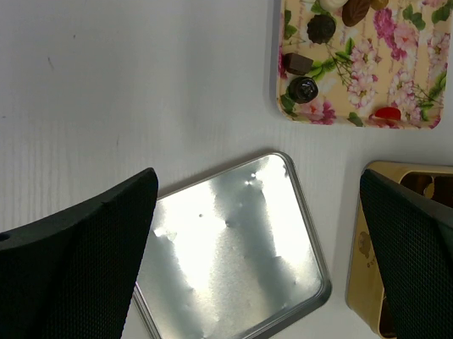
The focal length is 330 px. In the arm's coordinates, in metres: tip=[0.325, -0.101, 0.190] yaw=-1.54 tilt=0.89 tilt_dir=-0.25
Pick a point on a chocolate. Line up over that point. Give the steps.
Chocolate: at (320, 28)
Going straight down, the gripper lands at: (199, 150)
Offset right in the picture ≈ 0.120 m
Offset up in the picture ≈ 0.122 m
Picture right, in the arm's axes = (cos(yaw), sin(yaw)) = (cos(-1.54), sin(-1.54)) = (0.031, -1.000)
Picture up, in the arm's axes = (-sin(yaw), cos(yaw)) = (1.000, 0.031)
Move = offset right × picture right + offset up × picture up = 0.120 × (0.031, -1.000) + 0.122 × (1.000, 0.031) = (0.126, -0.116) m
Goal = tip + move = (0.325, -0.101) + (0.126, -0.116) = (0.451, -0.217) m
Length of the move = √(0.126² + (-0.116)²) = 0.171 m
Lined up before moving (within 0.02 m)? 0.171 ≥ 0.02, so no
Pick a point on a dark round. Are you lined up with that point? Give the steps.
Dark round: at (303, 89)
Going straight down, the gripper lands at: (199, 150)
Offset right in the picture ≈ 0.100 m
Offset up in the picture ≈ 0.060 m
Picture right, in the arm's axes = (cos(yaw), sin(yaw)) = (cos(-1.54), sin(-1.54)) = (0.031, -1.000)
Picture up, in the arm's axes = (-sin(yaw), cos(yaw)) = (1.000, 0.031)
Move = offset right × picture right + offset up × picture up = 0.100 × (0.031, -1.000) + 0.060 × (1.000, 0.031) = (0.063, -0.098) m
Goal = tip + move = (0.325, -0.101) + (0.063, -0.098) = (0.388, -0.199) m
Length of the move = √(0.063² + (-0.098)²) = 0.117 m
Lined up (within 0.02 m)? 0.117 ≥ 0.02, so no
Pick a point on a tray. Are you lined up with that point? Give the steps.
Tray: at (388, 60)
Going straight down, the gripper lands at: (199, 150)
Offset right in the picture ≈ 0.210 m
Offset up in the picture ≈ 0.098 m
Picture right, in the arm's axes = (cos(yaw), sin(yaw)) = (cos(-1.54), sin(-1.54)) = (0.031, -1.000)
Picture up, in the arm's axes = (-sin(yaw), cos(yaw)) = (1.000, 0.031)
Move = offset right × picture right + offset up × picture up = 0.210 × (0.031, -1.000) + 0.098 × (1.000, 0.031) = (0.105, -0.207) m
Goal = tip + move = (0.325, -0.101) + (0.105, -0.207) = (0.430, -0.308) m
Length of the move = √(0.105² + (-0.207)²) = 0.232 m
Lined up (within 0.02 m)? 0.232 ≥ 0.02, so no
